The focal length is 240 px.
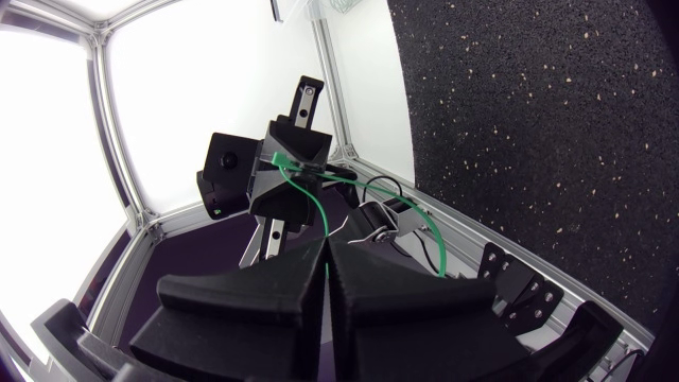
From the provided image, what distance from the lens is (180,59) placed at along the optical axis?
1.895ft

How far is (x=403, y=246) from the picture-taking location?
66.4 centimetres

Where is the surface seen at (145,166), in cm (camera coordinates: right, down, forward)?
(-60.8, -4.3, 63.0)

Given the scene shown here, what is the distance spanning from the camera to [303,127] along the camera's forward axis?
0.580 feet

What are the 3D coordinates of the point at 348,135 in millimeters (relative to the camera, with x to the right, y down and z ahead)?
(64, -147, 801)

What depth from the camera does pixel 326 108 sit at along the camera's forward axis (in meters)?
0.785

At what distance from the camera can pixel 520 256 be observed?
0.818 feet

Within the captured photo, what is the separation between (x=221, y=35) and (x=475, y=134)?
732mm

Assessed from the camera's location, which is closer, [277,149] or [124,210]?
[277,149]

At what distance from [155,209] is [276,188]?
795 millimetres

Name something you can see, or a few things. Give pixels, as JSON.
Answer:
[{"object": "green cable tie", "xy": [280, 160]}]

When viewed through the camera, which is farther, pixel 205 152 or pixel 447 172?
pixel 205 152

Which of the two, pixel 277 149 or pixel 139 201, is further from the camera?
pixel 139 201

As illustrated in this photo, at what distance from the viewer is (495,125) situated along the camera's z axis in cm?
26.6

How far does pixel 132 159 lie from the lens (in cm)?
60.4

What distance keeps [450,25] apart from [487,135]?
169mm

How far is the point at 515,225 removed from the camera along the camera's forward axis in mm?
271

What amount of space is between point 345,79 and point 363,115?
0.437ft
